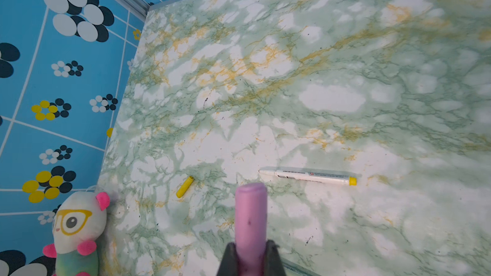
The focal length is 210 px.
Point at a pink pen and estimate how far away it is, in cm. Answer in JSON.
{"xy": [251, 193], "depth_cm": 7.9}
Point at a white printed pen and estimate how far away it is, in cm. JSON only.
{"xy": [294, 174], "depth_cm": 27.3}
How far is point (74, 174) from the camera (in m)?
0.554
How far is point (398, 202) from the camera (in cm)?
22.2
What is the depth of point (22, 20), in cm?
44.3
